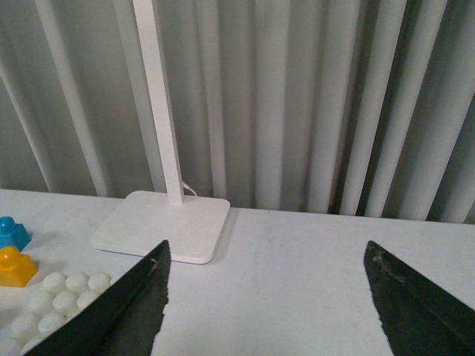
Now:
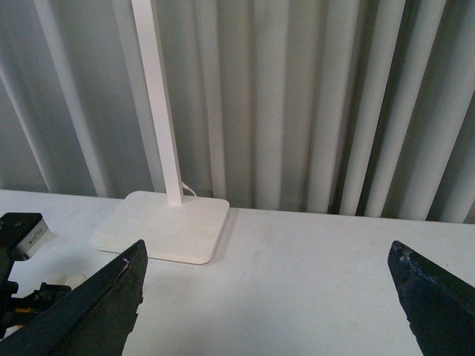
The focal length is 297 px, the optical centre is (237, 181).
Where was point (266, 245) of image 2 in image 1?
[266, 245]
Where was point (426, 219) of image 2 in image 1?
[426, 219]
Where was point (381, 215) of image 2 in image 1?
[382, 215]
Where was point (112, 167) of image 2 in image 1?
[112, 166]
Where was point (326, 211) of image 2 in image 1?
[327, 211]
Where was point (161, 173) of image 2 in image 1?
[161, 173]
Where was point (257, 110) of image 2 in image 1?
[258, 110]
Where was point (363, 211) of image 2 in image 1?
[363, 211]
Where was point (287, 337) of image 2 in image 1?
[288, 337]
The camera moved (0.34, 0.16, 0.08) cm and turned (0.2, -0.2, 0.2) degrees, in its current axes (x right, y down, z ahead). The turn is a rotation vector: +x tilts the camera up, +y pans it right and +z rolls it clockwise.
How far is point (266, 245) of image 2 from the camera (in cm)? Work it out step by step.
Same point in image 1: (266, 245)
Lens distortion: small
Without the rotation = (266, 245) rotated by (-0.2, 0.2, -0.2) degrees = (267, 246)
Shift in x = 267 - 266 = 1 px, too small to triangulate
Depth ≈ 50.0 cm
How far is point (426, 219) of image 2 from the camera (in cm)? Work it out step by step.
Same point in image 1: (426, 219)
Lens distortion: small
Without the rotation = (426, 219) rotated by (-0.2, 0.2, -0.2) degrees = (428, 219)
Shift in x = 428 - 426 = 2 px, too small to triangulate
Depth ≈ 58.1 cm
